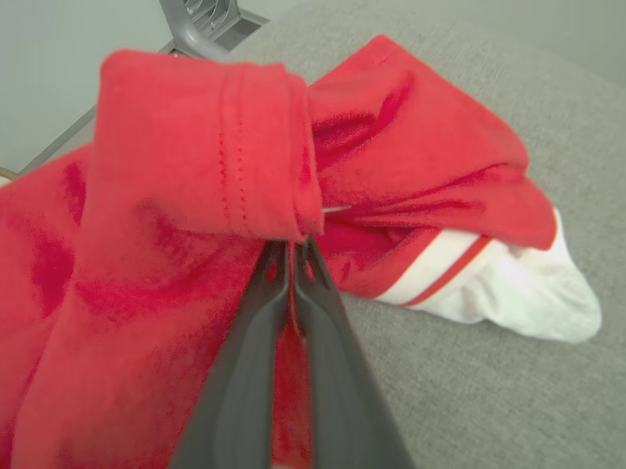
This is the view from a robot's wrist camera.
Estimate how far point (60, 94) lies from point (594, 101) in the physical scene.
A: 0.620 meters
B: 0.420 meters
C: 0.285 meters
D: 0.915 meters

A

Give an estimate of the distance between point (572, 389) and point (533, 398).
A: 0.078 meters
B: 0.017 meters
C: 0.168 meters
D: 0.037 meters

B

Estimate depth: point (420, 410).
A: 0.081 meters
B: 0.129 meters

B

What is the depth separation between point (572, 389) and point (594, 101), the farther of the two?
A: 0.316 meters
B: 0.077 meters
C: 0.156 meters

B

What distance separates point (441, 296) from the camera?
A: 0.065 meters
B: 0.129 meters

B

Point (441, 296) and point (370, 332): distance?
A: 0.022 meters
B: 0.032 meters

B

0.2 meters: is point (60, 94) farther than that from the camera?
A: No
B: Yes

B

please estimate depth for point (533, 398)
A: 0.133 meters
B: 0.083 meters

A

